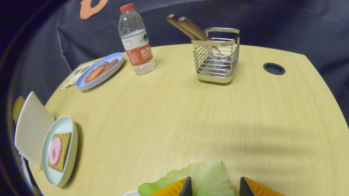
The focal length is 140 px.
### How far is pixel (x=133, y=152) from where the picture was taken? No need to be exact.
20 cm.

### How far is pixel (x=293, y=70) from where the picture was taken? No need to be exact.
27 cm.

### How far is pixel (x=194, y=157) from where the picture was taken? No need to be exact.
17 cm.

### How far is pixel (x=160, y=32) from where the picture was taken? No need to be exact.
61 cm.

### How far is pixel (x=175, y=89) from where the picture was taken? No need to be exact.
30 cm.

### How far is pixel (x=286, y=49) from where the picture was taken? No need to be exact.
45 cm.

